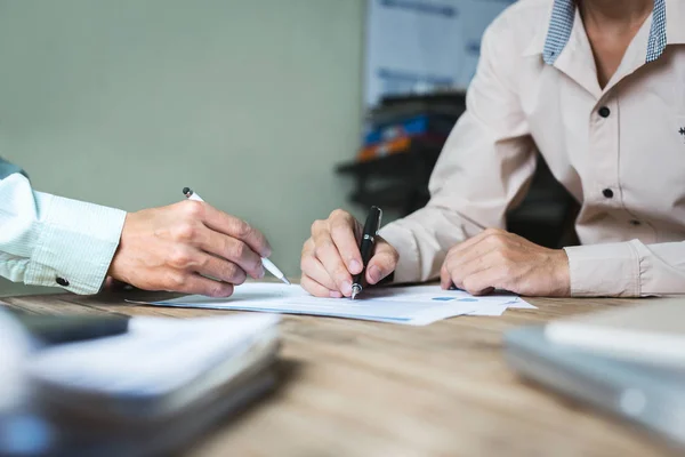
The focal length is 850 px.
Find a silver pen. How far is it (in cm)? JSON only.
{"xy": [264, 259], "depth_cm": 85.6}
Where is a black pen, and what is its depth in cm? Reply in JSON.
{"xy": [367, 247], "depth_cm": 87.6}
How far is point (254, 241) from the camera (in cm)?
80.7
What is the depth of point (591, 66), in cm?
105.1
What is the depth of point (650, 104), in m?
1.015
